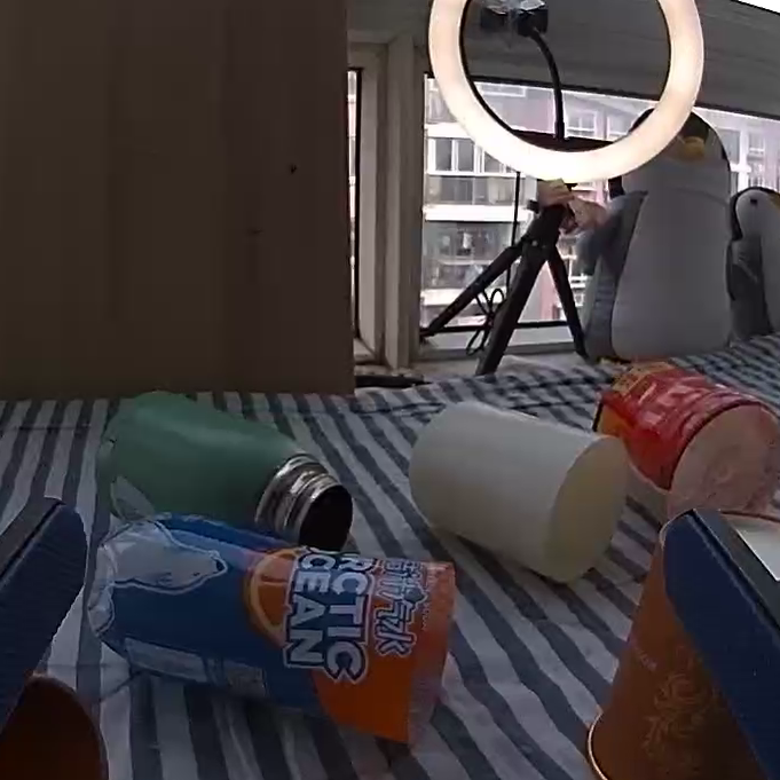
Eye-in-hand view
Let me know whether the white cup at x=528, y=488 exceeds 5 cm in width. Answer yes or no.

yes

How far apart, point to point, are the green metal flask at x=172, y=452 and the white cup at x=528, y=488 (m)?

0.169 m

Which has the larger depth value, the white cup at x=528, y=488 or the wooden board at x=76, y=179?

the wooden board

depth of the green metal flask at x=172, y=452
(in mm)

325 mm

